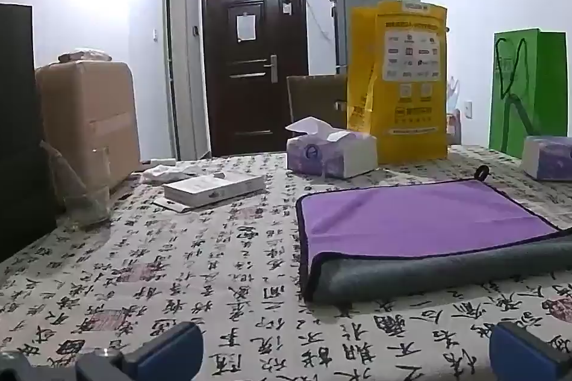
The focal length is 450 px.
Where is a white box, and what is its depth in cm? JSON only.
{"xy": [212, 189], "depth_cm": 62.1}
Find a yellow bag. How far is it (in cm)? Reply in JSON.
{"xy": [398, 85], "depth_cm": 77.8}
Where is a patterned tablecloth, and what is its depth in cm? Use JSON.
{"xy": [230, 296], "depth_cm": 36.2}
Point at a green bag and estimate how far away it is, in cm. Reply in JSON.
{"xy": [531, 91], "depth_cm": 81.0}
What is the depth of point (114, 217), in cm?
58.1
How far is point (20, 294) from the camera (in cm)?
35.0
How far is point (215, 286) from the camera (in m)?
0.383
